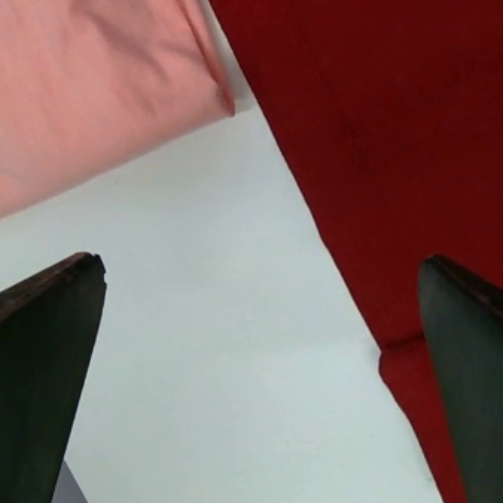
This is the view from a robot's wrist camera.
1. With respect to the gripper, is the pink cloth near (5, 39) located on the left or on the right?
Hmm, left.
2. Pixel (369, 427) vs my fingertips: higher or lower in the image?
Pixel (369, 427) is lower in the image.
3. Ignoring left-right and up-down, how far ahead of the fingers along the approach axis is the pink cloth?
12.5cm in the pointing direction.
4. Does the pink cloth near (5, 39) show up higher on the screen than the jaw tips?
Yes.
